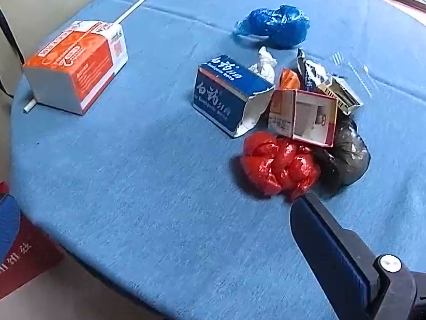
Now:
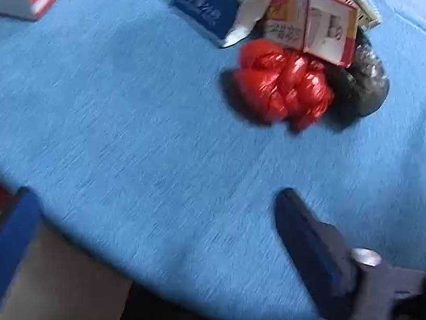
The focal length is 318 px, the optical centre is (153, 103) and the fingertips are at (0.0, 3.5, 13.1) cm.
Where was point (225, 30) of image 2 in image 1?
[234, 124]
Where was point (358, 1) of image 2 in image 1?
[341, 90]
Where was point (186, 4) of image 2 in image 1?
[204, 102]
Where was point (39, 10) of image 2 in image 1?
[84, 107]
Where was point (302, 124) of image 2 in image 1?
[294, 196]
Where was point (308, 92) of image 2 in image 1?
[297, 170]
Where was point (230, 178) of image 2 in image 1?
[235, 240]
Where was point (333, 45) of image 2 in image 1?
[319, 130]
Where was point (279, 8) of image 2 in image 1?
[276, 103]
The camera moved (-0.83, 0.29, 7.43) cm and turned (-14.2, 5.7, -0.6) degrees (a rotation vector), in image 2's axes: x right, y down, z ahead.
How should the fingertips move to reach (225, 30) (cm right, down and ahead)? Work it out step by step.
In image 1: (234, 124)
Lens distortion: small
Corrected for the turn = (234, 124) rotated by (14.2, -5.7, 0.6) degrees = (202, 46)
Parallax in x = 202 - 225 = -23 px
Pixels from centre = 202 - 153 = 49 px
Depth = (focal length * move right - pixels from centre * move ahead) / parallax = (318 * (-0.83) - 49 * 7.43) / (-23) = (-263.94 - 364.07) / (-23) = -628.01 / (-23) = 27.3 cm
Right of the camera: about 6.4 cm
Down from the camera: about -6.5 cm
Offset = (right, down, depth) - fingertips = (6.4, -6.5, 27.3) - (0.0, 3.5, 13.1) = (6.4, -10.0, 14.2) cm
Between the fingers? no
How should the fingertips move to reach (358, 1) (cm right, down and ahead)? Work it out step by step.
In image 1: (341, 90)
Lens distortion: too large to triangulate
Estimated depth: about 21.2 cm
Right of the camera: about 16.9 cm
Down from the camera: about -8.4 cm
Offset = (right, down, depth) - fingertips = (16.9, -8.4, 21.2) - (0.0, 3.5, 13.1) = (16.9, -11.9, 8.1) cm
Between the fingers? no
